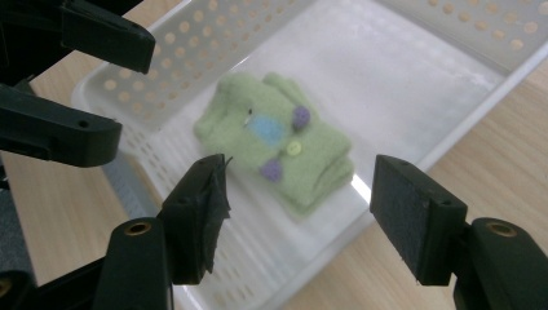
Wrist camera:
(1) Point 153,120 — depth? Measure in inches. A rough figure will do.
Solution: 10 inches
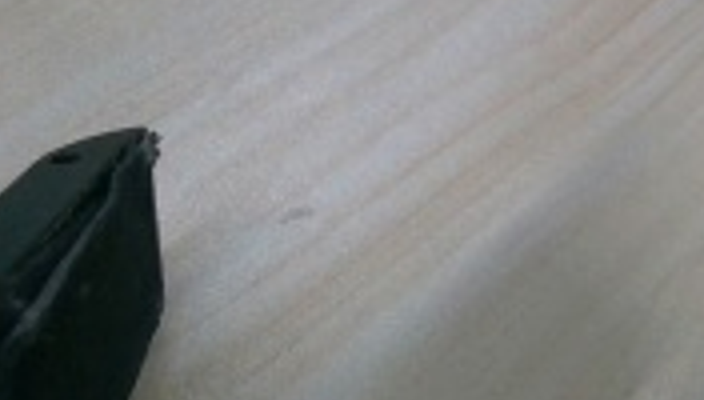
(2) Point 538,278 — depth? Measure in inches. A rough figure will do.
Solution: 5 inches
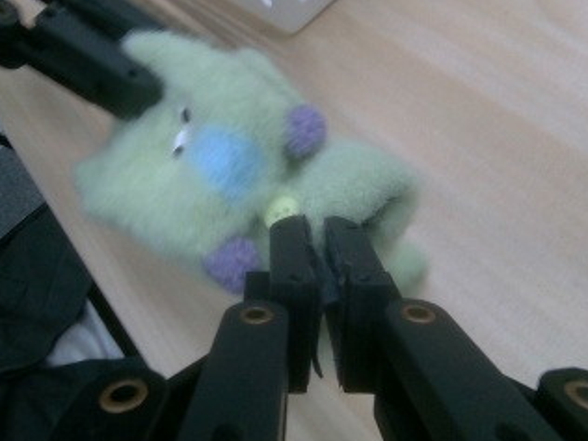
(3) Point 415,118 — depth? Measure in inches. A rough figure will do.
Solution: 7 inches
